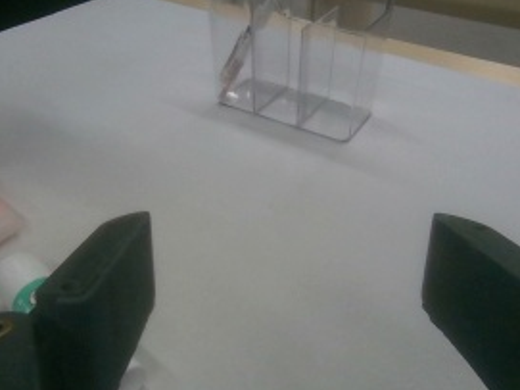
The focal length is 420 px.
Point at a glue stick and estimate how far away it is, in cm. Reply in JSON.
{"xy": [22, 273], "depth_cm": 20.6}
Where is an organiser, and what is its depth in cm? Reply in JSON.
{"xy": [298, 27], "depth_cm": 28.6}
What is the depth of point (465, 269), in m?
0.082
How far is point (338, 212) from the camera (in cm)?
27.2
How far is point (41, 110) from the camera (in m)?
0.372
